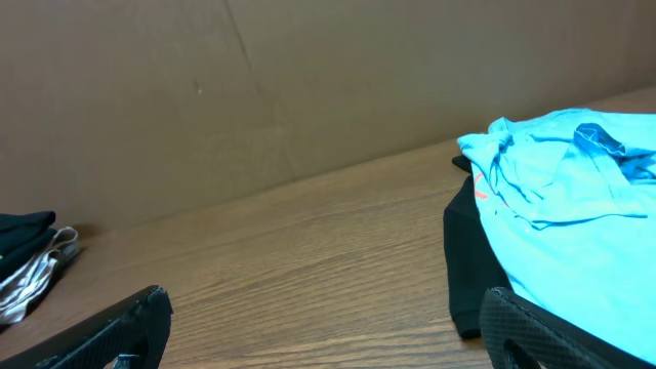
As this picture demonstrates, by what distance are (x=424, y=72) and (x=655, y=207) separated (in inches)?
13.77

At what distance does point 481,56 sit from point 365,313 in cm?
44.9

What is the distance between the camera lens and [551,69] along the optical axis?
545 mm

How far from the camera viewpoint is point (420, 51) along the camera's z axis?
0.532 m

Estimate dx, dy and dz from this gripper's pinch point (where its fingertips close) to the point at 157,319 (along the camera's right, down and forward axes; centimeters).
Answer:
(-4.5, 0.2, -0.6)

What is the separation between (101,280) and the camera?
21.31 inches

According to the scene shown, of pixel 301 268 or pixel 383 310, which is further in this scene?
pixel 301 268

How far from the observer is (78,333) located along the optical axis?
0.064 metres

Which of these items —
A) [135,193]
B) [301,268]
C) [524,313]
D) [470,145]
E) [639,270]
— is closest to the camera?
[524,313]

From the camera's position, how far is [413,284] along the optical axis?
331 mm

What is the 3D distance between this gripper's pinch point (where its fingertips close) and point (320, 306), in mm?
265

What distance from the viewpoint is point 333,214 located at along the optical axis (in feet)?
1.631

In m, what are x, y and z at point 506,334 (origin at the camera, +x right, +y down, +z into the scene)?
(0.045, 0.038, 0.082)

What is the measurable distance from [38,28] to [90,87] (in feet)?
0.338

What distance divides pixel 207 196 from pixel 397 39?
0.461 m

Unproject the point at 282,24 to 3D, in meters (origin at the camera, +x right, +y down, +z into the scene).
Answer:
(-0.066, -0.245, 0.511)

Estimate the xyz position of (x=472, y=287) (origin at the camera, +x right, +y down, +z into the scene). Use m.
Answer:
(0.133, 0.094, 0.299)

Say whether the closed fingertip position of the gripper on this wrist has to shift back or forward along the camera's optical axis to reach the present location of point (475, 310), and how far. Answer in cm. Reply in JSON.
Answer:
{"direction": "forward", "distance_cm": 18.0}

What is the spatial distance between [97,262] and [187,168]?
0.234 m

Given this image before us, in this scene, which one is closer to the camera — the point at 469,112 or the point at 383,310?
the point at 383,310

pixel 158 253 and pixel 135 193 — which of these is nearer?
pixel 158 253

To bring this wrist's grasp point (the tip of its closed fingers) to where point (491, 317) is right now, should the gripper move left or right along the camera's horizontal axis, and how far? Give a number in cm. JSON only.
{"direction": "right", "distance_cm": 4.5}

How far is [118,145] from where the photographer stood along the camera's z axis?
0.616 meters

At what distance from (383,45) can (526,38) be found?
225 millimetres

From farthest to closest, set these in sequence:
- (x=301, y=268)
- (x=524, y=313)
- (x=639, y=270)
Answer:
(x=301, y=268) → (x=639, y=270) → (x=524, y=313)

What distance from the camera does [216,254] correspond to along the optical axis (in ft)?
1.640

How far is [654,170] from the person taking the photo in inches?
13.04
